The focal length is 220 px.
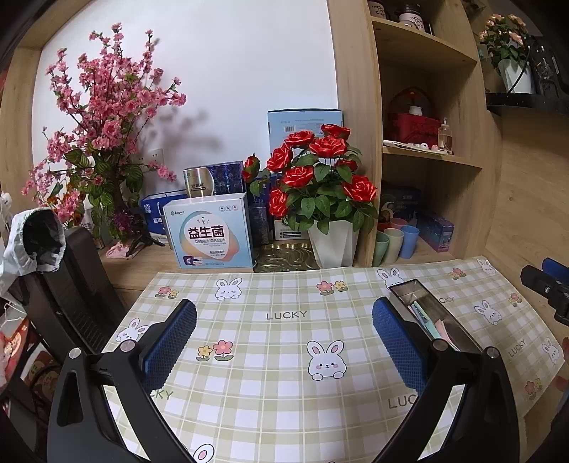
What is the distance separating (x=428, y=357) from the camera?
6.0 centimetres

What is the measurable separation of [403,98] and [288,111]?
455 mm

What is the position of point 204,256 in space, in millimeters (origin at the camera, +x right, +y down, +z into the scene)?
(-263, 64, 699)

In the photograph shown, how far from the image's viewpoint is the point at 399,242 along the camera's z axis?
0.642 metres

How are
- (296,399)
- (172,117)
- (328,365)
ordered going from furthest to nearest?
(172,117) → (328,365) → (296,399)

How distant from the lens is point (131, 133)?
2.459 feet

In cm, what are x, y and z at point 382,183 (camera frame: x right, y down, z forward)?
(39.0, -20.9, 77.5)

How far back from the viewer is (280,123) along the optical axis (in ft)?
2.316

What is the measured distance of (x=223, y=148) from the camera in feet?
2.695

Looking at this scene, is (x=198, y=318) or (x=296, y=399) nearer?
(x=296, y=399)

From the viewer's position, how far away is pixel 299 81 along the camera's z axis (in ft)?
2.268

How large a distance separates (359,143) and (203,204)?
0.499m

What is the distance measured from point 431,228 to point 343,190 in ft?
1.769

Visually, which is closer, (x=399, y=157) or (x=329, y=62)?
(x=329, y=62)

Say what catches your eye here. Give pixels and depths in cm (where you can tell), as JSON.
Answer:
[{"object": "black chair", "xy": [71, 285]}, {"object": "spoons", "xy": [431, 322], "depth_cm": 38.7}, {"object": "tray", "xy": [458, 329], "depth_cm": 32.0}]

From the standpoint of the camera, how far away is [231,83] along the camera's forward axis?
70.1cm

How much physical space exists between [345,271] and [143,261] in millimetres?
785

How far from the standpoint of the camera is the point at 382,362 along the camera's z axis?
334mm
